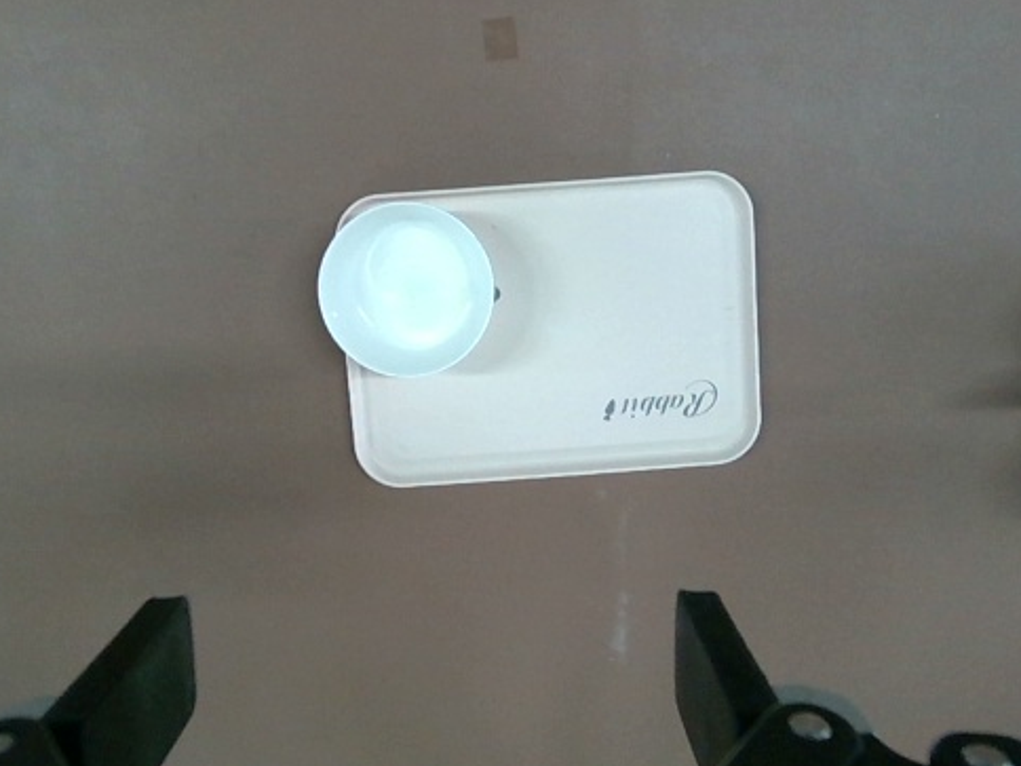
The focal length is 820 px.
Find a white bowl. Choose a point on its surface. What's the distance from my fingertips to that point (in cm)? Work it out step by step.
Where the fingertips would meet: at (438, 609), depth ≈ 16.4 cm
White bowl: at (406, 271), depth ≈ 59.1 cm
Ahead = object depth - fingertip depth = 59.1 - 16.4 = 42.7 cm
Right of the fingertips ≈ -5.0 cm
Down from the fingertips ≈ -8.3 cm
Straight-line distance = √(ahead² + right² + down²) = √(42.7² + (-5.0)² + (-8.3)²) = 43.8 cm
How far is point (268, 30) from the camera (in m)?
0.590
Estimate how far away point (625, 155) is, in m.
0.601
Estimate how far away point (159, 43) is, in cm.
59.0
